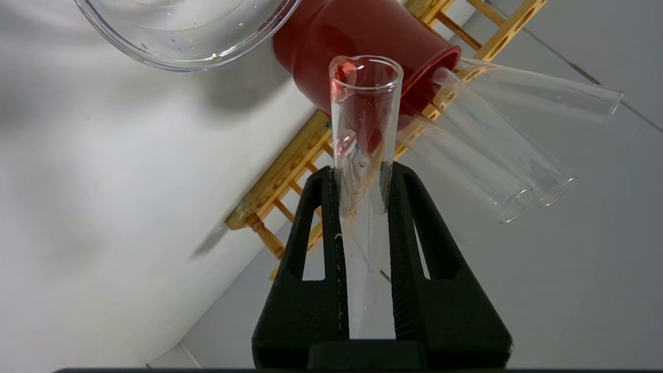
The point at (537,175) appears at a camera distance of 13 centimetres.
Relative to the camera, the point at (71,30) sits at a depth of 12 centimetres.
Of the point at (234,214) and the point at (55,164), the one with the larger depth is the point at (234,214).
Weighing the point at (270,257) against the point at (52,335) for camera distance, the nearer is the point at (52,335).
